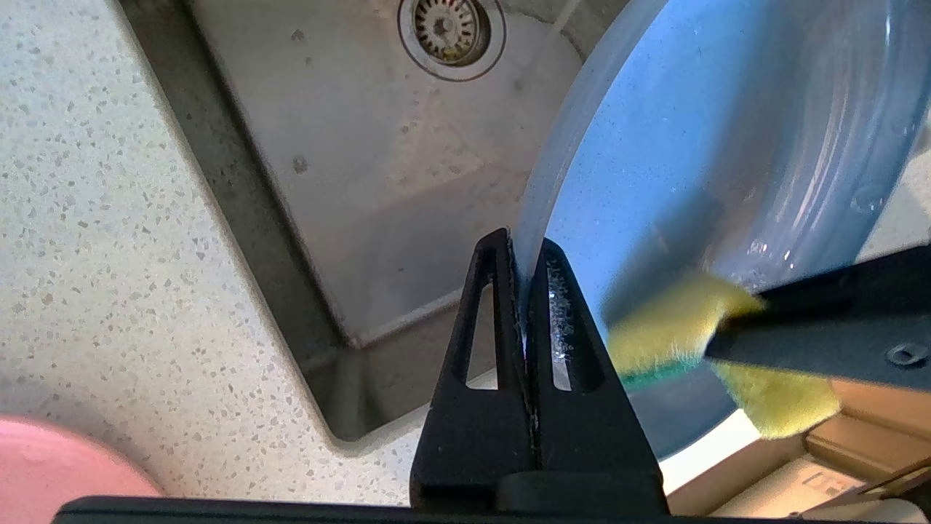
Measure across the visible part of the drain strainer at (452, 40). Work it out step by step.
True size ≈ 11.5 cm
Endpoints: (401, 40), (503, 40)
Size in the image = 503 − 401 = 102 px
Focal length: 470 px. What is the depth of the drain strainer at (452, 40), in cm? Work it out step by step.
Depth = focal length × true size / size in the image = 470 × 11.5 / 102 = 53.0 cm
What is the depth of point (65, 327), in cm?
23.1
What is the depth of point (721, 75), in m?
0.16
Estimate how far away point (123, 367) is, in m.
0.24
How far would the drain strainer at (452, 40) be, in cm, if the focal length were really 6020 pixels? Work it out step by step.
Depth = focal length × true size / size in the image = 6020 × 11.5 / 102 = 678.7 cm
